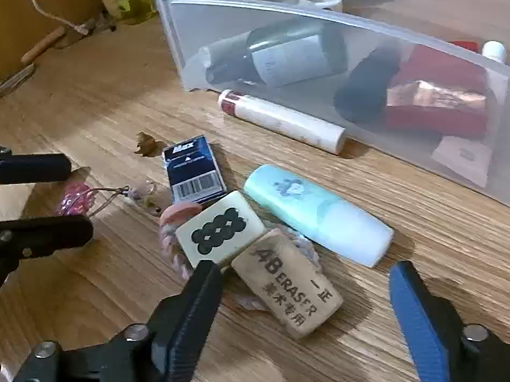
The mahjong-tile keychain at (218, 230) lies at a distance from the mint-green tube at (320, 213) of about 43 mm.
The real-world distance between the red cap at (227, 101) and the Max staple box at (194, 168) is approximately 52 mm.
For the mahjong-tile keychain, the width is 35 mm.
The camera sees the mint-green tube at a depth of 139 mm.
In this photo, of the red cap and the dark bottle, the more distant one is the red cap.
